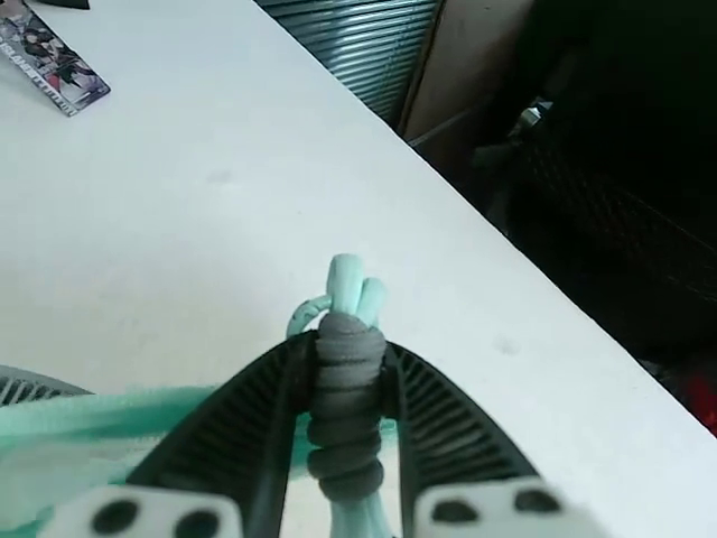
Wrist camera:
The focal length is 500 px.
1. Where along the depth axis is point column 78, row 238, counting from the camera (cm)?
32.9 centimeters
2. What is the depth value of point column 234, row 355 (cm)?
32.1 centimeters
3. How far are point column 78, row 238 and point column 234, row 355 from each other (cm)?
12.8 centimeters
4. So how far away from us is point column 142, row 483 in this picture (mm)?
80 millimeters
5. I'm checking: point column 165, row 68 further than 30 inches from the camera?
Nope
